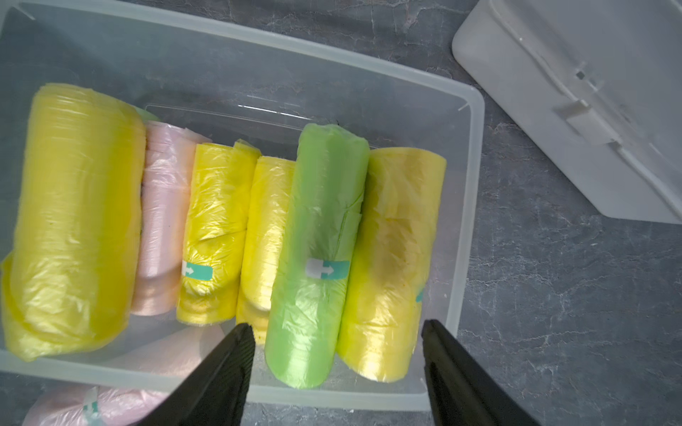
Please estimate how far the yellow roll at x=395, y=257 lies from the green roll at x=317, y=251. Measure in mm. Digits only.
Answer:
47
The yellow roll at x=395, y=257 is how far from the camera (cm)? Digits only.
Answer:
14.3
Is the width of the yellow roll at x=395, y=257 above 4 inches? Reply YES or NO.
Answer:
NO.
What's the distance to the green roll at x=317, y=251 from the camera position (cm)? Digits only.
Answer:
13.8
